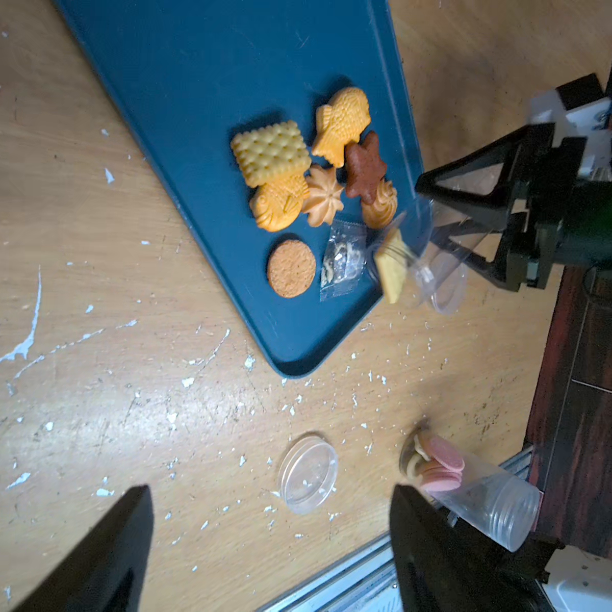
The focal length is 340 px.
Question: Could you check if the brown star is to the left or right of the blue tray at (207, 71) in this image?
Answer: Right.

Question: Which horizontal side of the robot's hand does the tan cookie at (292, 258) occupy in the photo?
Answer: Right.

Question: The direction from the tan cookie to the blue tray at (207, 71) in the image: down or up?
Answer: Up.

